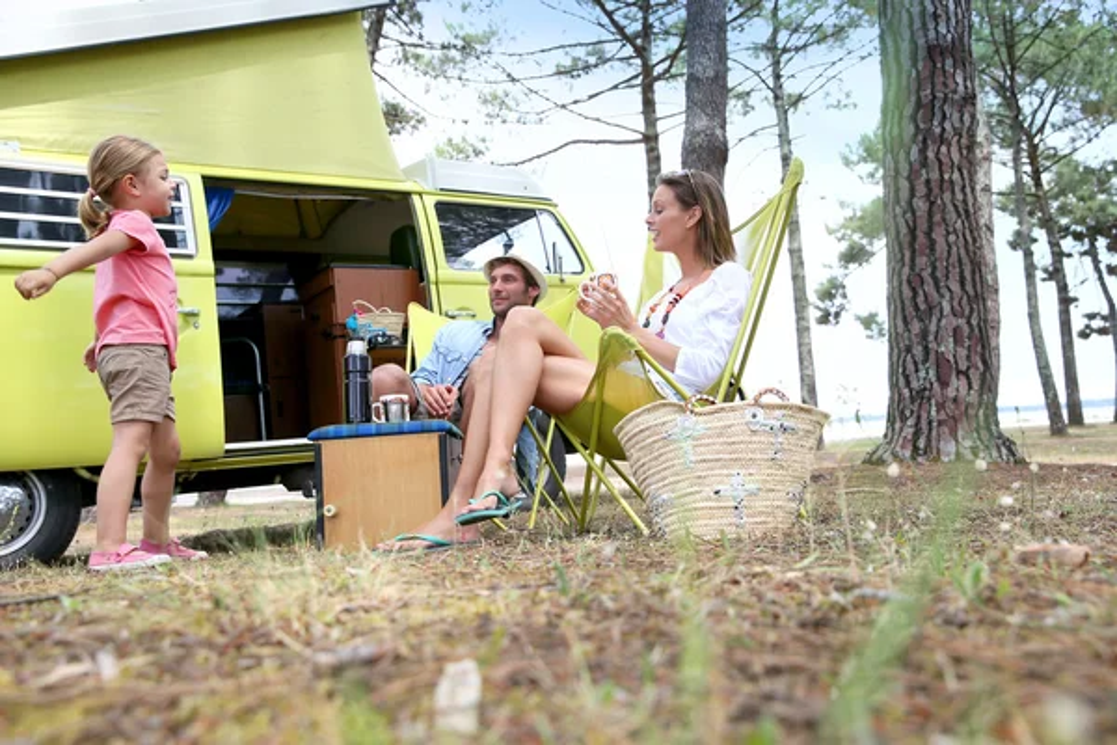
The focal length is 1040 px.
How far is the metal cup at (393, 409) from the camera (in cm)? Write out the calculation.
Edges: (371, 408), (409, 408)
Real span ~ 11.9 cm
Span in the image = 409 - 371 = 38 px
Distance = focal length * real span / span in the image = 1040 * 11.9 / 38 = 325.7 cm
